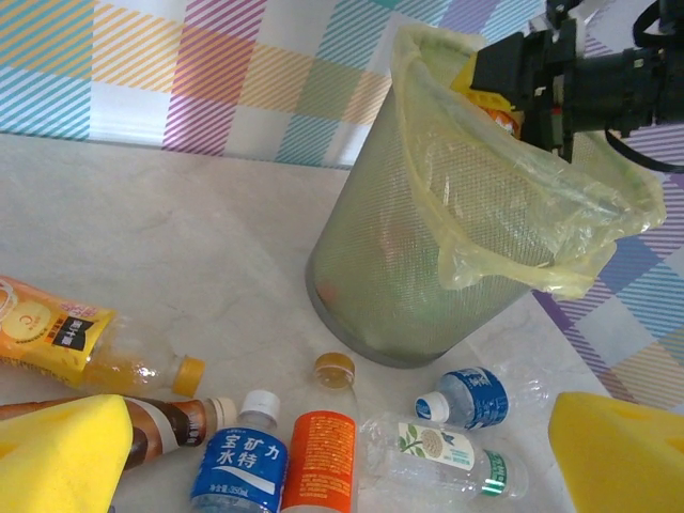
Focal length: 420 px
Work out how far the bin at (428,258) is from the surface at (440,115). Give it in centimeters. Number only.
12.4
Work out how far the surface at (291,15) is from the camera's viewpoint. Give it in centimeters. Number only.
51.2
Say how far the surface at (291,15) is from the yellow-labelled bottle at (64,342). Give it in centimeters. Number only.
44.1
